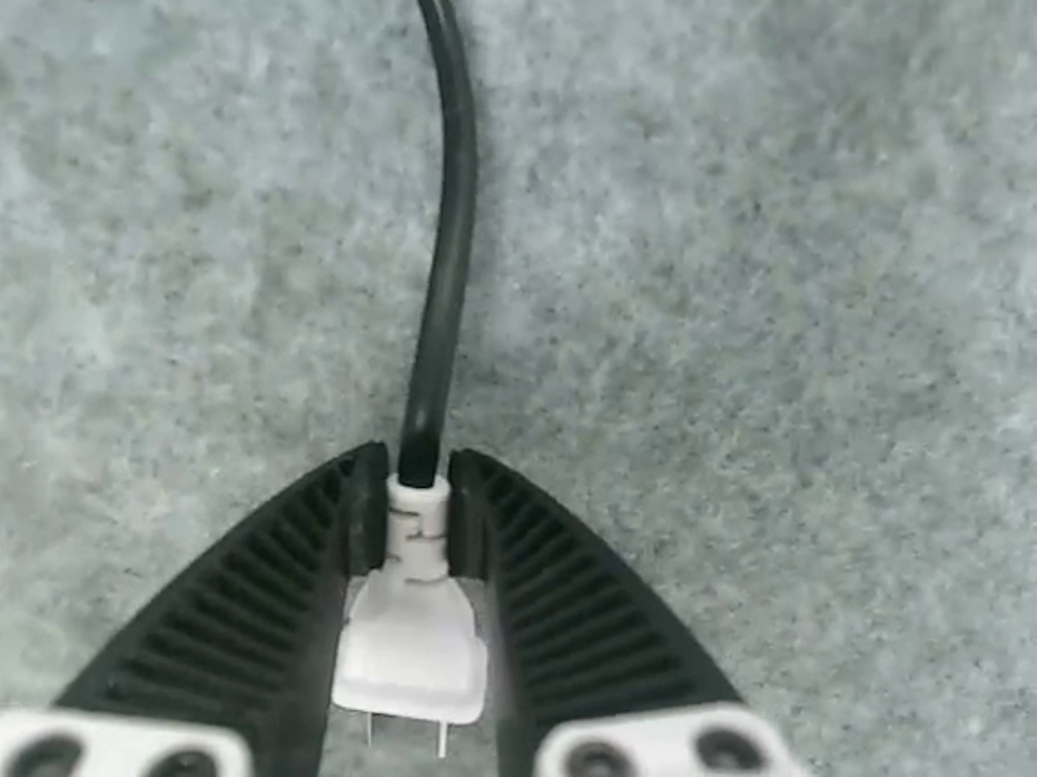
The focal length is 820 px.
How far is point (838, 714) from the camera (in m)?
0.162
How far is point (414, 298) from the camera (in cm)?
12.3
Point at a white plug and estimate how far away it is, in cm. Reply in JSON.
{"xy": [413, 658], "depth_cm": 12.2}
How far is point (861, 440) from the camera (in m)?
0.147
